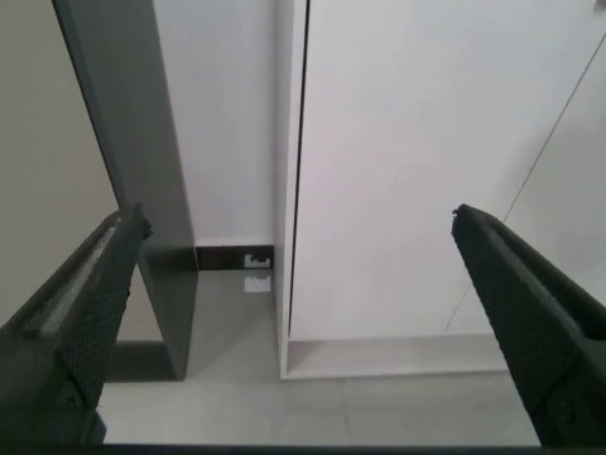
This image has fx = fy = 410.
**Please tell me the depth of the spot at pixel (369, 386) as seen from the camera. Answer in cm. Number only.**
73.8

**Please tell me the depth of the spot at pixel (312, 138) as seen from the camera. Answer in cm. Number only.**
39.1

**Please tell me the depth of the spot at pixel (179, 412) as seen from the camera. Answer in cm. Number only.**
67.7

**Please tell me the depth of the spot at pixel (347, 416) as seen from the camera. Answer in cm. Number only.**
69.9

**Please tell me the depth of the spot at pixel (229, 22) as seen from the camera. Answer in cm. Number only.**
55.4

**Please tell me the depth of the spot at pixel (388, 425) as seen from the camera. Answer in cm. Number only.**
69.6

